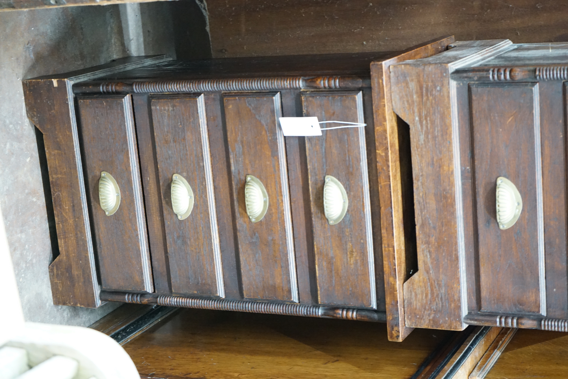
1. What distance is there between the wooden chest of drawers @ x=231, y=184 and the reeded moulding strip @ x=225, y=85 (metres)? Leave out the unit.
0.2
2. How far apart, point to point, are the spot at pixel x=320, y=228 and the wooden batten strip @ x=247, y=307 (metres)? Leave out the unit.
0.2
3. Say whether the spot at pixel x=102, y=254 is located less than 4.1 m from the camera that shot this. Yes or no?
Yes.
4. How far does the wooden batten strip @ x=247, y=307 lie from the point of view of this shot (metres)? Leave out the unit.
1.8
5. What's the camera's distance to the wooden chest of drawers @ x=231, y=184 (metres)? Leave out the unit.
1.8
